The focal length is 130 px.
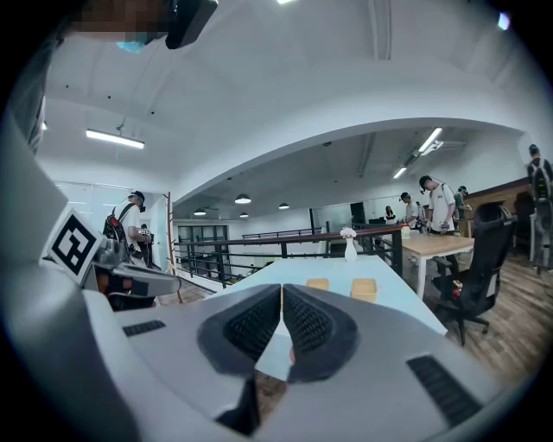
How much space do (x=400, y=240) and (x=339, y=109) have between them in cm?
164.3

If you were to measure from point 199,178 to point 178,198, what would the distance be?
1.117 meters

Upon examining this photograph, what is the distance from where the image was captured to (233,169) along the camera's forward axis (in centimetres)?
198.3

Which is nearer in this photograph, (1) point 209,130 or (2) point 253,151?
(2) point 253,151

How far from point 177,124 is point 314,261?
12.793 feet

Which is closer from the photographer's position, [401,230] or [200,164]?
[401,230]

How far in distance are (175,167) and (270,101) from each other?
124.90 inches

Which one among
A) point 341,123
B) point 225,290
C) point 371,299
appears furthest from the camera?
point 341,123

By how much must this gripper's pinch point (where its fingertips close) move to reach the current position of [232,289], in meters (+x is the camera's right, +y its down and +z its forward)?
(-0.286, 0.371, 0.605)

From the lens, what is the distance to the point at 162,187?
280.6 centimetres

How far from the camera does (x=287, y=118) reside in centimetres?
156.9

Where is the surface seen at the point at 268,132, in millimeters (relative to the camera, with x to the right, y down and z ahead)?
(-189, -1275, 1693)

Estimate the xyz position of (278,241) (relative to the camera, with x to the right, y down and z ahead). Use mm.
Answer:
(-31, 262, 1579)

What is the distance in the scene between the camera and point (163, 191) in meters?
2.838

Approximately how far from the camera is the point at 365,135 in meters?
3.046

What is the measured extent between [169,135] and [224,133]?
1.744 metres

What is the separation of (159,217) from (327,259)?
4.464 metres

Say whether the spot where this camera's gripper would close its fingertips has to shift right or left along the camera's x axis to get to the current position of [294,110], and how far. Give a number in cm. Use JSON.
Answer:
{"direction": "right", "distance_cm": 19.0}

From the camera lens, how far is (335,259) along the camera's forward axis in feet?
3.717

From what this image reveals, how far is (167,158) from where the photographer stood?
277.4 cm

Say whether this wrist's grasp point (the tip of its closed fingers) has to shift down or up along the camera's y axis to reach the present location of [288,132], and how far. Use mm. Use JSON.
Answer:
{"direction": "up", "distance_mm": 1210}

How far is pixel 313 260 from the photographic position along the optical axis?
4.024 ft

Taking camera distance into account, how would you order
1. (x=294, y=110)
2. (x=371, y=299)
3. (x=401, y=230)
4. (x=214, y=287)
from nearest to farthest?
(x=371, y=299) < (x=401, y=230) < (x=294, y=110) < (x=214, y=287)

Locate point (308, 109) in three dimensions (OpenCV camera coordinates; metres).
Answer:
(0.360, -1.493, 1.433)

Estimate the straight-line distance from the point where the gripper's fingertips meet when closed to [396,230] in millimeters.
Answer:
1458

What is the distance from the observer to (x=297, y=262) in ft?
4.023

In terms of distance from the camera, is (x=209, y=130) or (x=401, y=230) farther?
(x=209, y=130)
